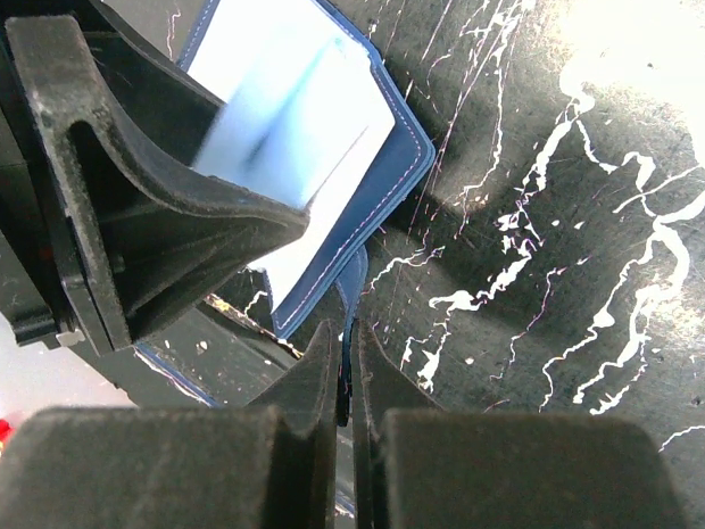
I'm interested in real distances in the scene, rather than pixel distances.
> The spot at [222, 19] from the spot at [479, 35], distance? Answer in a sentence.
Between the spot at [222, 19] and the spot at [479, 35], the distance is 4.7 in.
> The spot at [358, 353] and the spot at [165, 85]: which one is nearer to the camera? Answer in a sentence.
In the comparison between the spot at [358, 353] and the spot at [165, 85], the closer to the camera is the spot at [358, 353].
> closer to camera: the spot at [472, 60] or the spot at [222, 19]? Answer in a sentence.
Of the spot at [472, 60] and the spot at [222, 19], nearest the camera position is the spot at [472, 60].
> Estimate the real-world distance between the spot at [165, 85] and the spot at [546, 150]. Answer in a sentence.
The actual distance between the spot at [165, 85] and the spot at [546, 150] is close to 5.5 in.
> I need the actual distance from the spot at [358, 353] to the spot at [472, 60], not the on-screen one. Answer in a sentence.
A straight line from the spot at [358, 353] to the spot at [472, 60] would be 4.9 in long.
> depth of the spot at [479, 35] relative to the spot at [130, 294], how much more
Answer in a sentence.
Subtracting the depth of the spot at [130, 294] from that of the spot at [479, 35] gives 1.6 in.
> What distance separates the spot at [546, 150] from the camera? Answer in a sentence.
The camera sees the spot at [546, 150] at a depth of 6.6 in.
